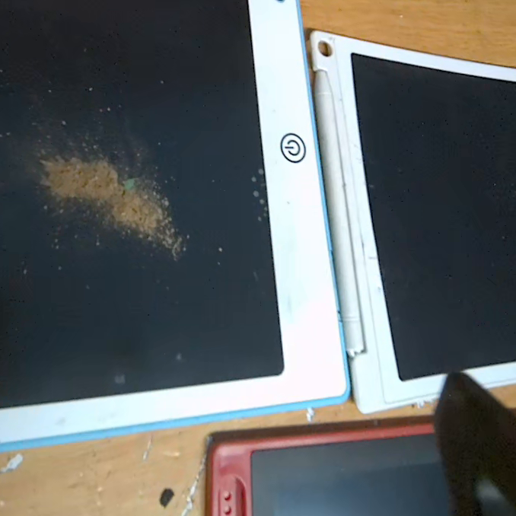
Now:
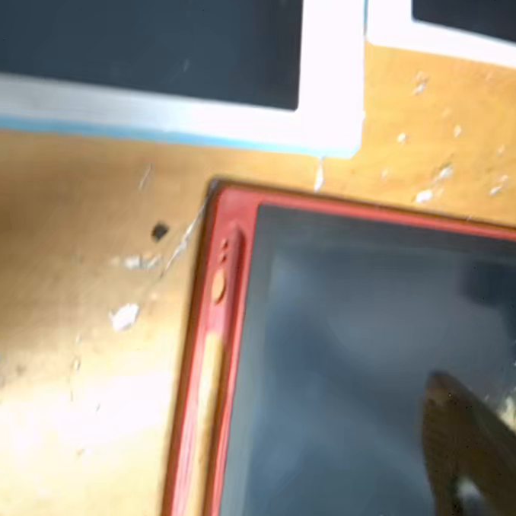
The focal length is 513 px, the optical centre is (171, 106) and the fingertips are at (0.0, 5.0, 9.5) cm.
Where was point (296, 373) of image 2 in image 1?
out of view
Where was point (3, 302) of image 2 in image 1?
out of view
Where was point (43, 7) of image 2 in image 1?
[61, 342]
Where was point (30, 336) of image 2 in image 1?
out of view
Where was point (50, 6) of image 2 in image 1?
[66, 340]
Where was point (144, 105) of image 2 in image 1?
[147, 402]
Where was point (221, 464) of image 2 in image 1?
out of view
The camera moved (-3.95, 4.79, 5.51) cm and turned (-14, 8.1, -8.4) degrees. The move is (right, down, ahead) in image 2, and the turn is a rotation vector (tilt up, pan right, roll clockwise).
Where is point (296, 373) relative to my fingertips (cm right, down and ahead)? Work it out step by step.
In image 1: out of view, so can't triangulate
Depth by eye ≈ 17.0 cm
Right of the camera ≈ 4.1 cm
Down from the camera ≈ 8.3 cm
From the fingertips = (right, down, depth) − fingertips = (4.1, 8.3, 17.0) − (0.0, 5.0, 9.5) = (4.1, 3.3, 7.5) cm
Between the fingers? no
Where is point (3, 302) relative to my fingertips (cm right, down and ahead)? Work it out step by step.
In image 1: out of view, so can't triangulate
Depth by eye ≈ 12.7 cm
Right of the camera ≈ -4.2 cm
Down from the camera ≈ 4.5 cm
From the fingertips = (right, down, depth) − fingertips = (-4.2, 4.5, 12.7) − (0.0, 5.0, 9.5) = (-4.2, -0.5, 3.2) cm
Between the fingers? no
